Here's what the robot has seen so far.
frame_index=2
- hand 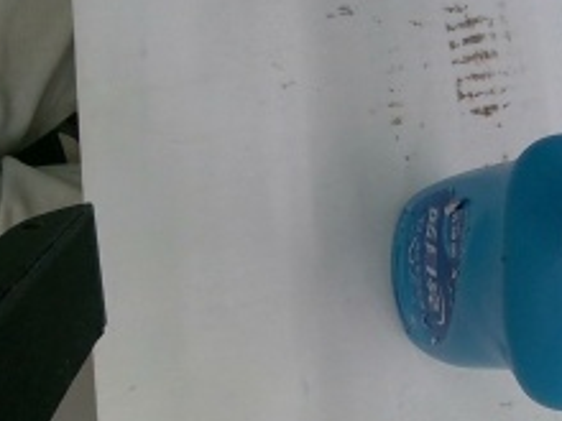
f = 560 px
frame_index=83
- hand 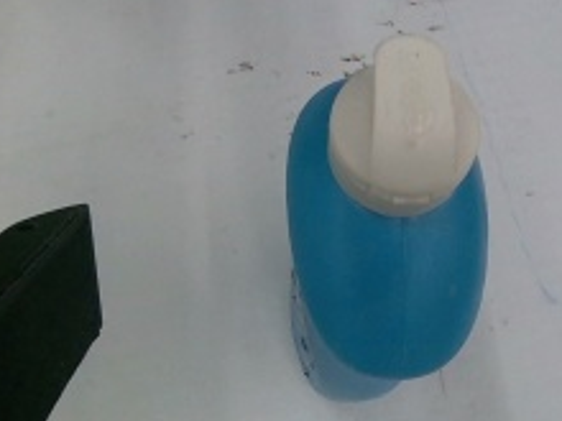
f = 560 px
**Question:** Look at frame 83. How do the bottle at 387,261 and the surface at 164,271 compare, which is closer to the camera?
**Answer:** the bottle at 387,261

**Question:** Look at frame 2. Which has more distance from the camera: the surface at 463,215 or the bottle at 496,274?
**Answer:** the surface at 463,215

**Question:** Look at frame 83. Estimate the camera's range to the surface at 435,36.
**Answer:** 35.1cm

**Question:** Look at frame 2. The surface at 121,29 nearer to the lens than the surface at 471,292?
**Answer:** no

